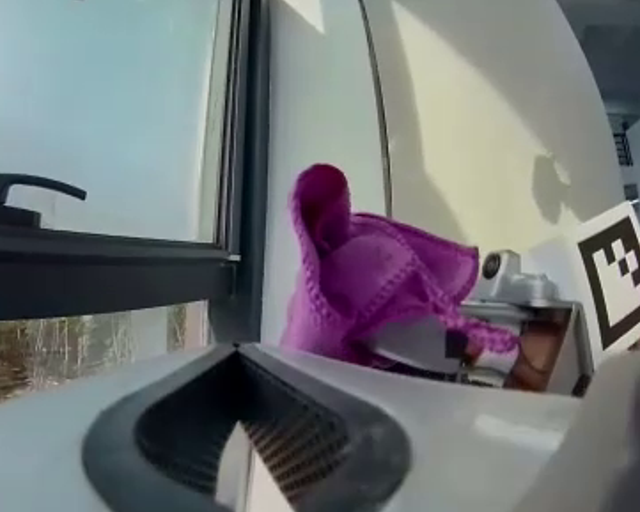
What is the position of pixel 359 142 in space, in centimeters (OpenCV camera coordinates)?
(8.5, -21.9, 51.2)

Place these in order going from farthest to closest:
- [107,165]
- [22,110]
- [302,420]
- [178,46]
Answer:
[178,46], [107,165], [22,110], [302,420]

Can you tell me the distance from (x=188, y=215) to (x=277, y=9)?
66.6cm

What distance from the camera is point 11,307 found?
17.5 centimetres

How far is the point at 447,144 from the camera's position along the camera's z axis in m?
0.47

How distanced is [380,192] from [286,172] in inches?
7.93

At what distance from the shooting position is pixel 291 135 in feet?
1.83

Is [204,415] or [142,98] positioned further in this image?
[142,98]

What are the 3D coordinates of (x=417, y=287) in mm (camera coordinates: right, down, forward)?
(38, 13, 108)

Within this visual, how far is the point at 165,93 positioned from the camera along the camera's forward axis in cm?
39.3

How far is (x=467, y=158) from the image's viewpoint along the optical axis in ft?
1.50

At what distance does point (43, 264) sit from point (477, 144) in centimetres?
68.6

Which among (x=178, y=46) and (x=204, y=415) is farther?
(x=178, y=46)

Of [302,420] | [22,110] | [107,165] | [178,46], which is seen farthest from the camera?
[178,46]

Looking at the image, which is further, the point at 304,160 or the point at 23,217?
the point at 304,160

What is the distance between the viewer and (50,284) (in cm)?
21.8

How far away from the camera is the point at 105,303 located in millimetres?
295

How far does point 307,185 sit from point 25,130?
0.39 metres

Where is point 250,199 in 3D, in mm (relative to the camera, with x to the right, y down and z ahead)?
(-144, -120, 548)

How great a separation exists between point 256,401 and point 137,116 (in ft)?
1.56

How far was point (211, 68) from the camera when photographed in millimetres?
503

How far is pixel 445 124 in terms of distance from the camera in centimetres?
46.7

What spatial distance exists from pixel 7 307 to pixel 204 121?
1.675ft
